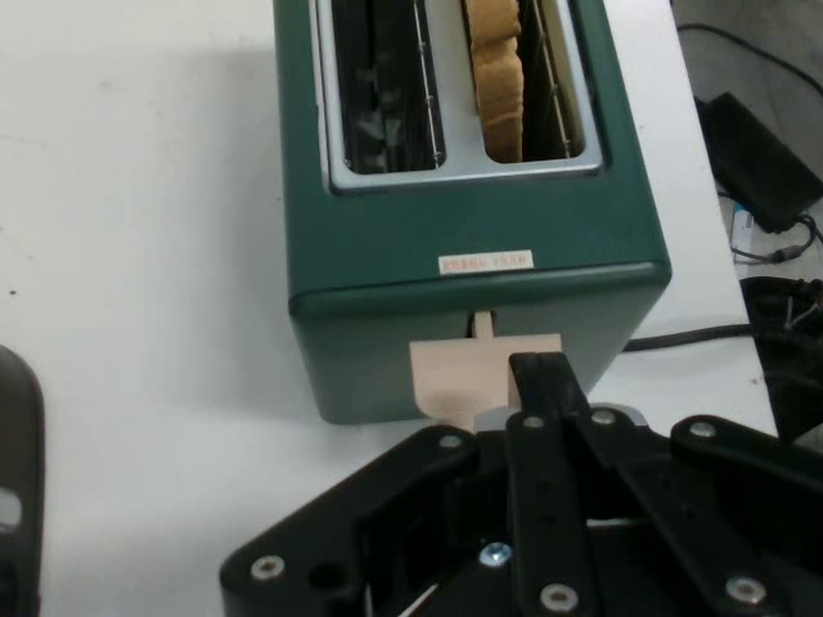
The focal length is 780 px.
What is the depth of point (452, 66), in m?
0.279
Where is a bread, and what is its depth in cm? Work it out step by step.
Position in the image: (495, 116)
Opposite edges: (474, 83), (523, 77)
Apparent size = sqrt((523 - 474)^2 + (83 - 77)^2) = 49 px
Real size ≈ 1.6 cm
Depth = focal length * real size / apparent size = 780 * 1.6 / 49 = 25.5 cm
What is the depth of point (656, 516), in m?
0.111
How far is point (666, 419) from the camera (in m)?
0.398
